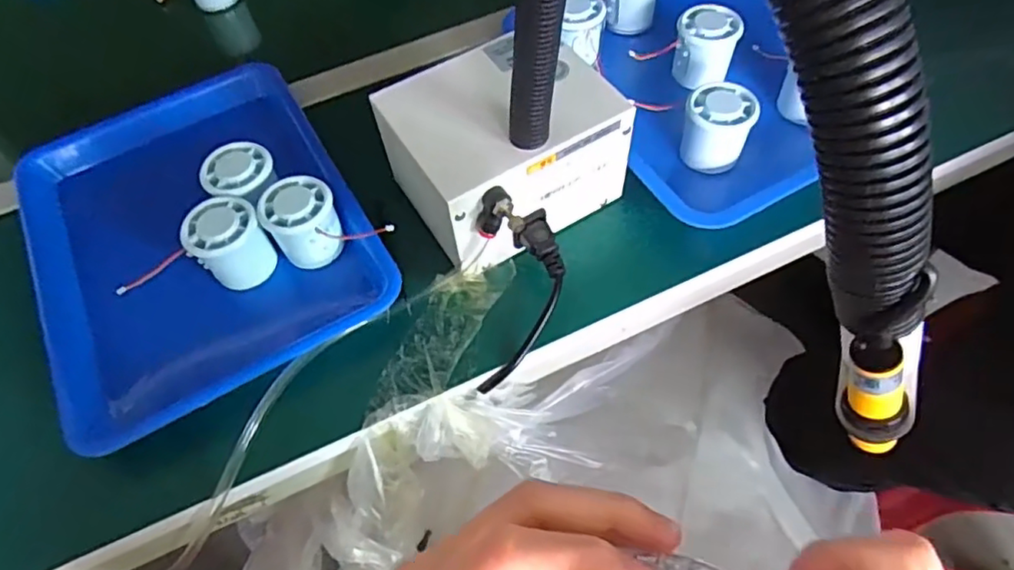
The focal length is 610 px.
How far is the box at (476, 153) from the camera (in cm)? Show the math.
Edges: (402, 190), (620, 93)
Actual size ~ 19.2 cm
Size in the image = sqrt((620 - 402)**2 + (190 - 93)**2) = 239 px
Distance from the camera = focal length * actual size / size in the image = 610 * 19.2 / 239 = 49.0 cm
